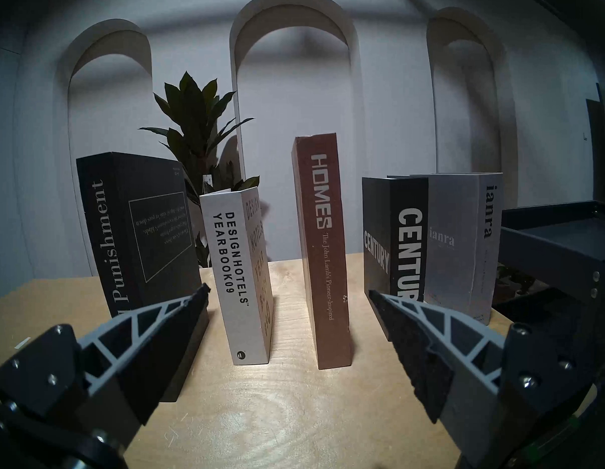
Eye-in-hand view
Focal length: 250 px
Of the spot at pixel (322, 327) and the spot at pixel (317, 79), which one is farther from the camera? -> The more distant is the spot at pixel (317, 79).
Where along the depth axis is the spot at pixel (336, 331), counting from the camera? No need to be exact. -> 28 centimetres.
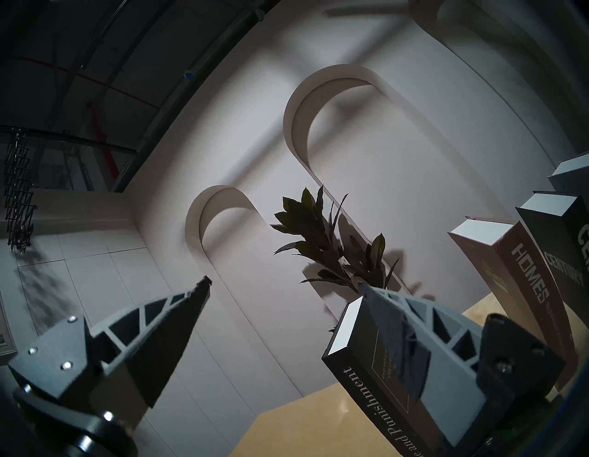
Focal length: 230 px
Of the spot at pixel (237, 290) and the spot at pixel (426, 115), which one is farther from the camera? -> The more distant is the spot at pixel (237, 290).
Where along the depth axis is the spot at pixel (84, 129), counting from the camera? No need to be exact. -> 296 centimetres.
